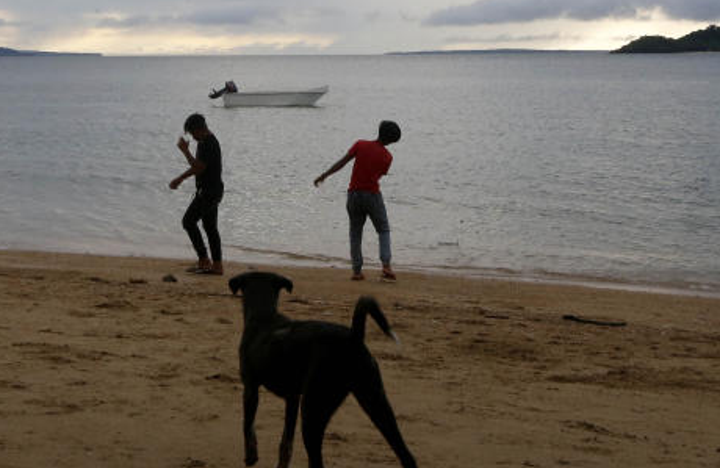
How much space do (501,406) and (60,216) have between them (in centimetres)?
1746

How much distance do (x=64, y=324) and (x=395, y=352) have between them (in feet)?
9.40

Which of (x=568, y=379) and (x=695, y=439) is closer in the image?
(x=695, y=439)

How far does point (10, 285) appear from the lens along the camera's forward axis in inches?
468

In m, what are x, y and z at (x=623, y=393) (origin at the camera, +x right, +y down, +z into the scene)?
(1.91, 1.16, 8.18)

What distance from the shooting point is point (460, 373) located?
8.48 metres

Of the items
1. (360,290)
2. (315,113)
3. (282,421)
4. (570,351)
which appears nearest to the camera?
(282,421)

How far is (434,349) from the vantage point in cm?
940

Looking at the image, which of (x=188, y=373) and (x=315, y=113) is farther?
(x=315, y=113)

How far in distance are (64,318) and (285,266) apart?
23.7 ft

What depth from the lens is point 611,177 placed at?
33.0 metres

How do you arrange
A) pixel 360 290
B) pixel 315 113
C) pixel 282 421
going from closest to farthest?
pixel 282 421, pixel 360 290, pixel 315 113

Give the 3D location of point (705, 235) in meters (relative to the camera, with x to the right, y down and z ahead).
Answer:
(6.83, 0.02, 22.36)

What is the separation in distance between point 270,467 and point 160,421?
3.28ft

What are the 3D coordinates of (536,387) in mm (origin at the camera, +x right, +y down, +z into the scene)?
(1275, 1115, 8164)

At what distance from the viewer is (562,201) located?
27088mm

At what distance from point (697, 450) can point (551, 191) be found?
22639mm

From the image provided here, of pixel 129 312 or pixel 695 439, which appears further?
pixel 129 312

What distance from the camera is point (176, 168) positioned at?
1364 inches

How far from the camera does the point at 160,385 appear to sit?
7.33 m

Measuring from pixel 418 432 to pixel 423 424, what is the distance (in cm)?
20

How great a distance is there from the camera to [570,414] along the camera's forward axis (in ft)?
24.2

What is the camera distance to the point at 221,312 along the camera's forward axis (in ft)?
34.5
